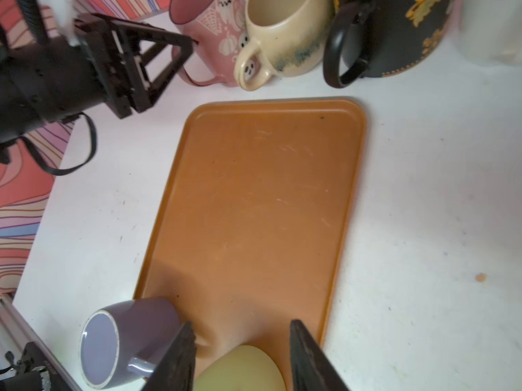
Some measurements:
(1) Hauling the black mug at (385, 32) over to the handle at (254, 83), which side of the black mug at (385, 32) is the leading side, left or right?
Solution: left
(2) To approach the black mug at (385, 32) from the side facing the handle, do I come in from the left or right, in the camera view?
Solution: left
